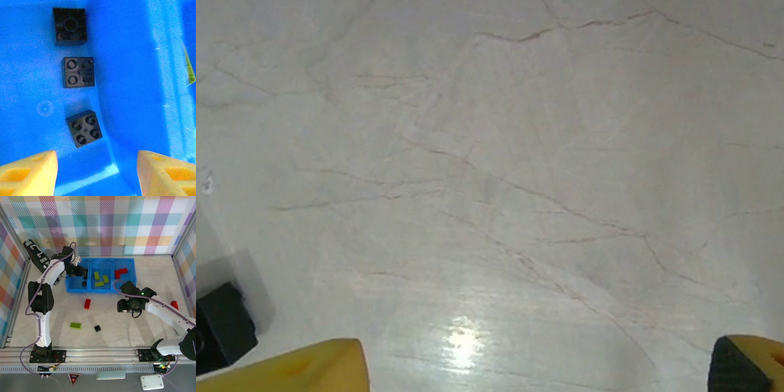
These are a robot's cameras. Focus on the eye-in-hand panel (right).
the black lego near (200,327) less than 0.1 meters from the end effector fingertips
No
